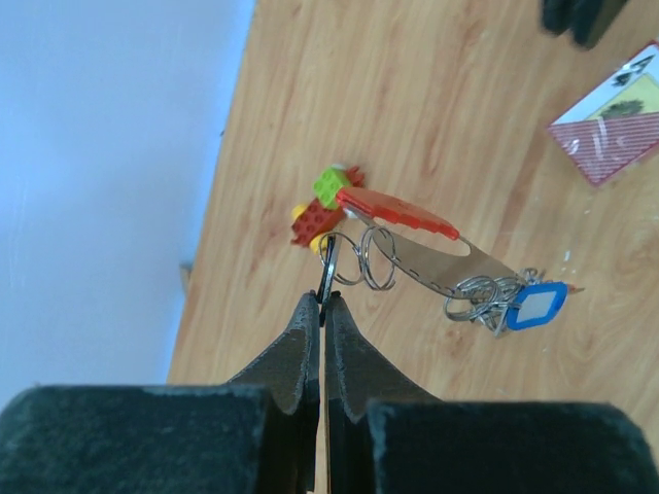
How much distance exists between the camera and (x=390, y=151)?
0.475m

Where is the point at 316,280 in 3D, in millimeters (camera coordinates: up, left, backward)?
(-40, 16, -538)

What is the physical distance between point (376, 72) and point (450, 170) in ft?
0.480

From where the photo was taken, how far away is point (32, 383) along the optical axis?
60.1cm

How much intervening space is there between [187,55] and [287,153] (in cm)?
20.2

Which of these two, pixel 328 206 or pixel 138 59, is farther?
pixel 138 59

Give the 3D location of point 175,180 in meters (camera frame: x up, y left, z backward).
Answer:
(0.098, 0.227, -0.656)

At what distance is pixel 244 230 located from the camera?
62.6cm

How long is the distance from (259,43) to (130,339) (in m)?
0.482

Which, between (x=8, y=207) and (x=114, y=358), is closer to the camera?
(x=8, y=207)

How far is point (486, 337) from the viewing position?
40.4 cm

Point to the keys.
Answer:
(486, 301)

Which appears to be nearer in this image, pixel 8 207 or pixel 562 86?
pixel 562 86

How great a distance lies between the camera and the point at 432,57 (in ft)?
1.462

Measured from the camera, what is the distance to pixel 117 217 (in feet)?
2.010

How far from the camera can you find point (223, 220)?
2.147ft

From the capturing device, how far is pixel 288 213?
22.43 inches

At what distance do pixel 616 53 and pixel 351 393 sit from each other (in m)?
0.391
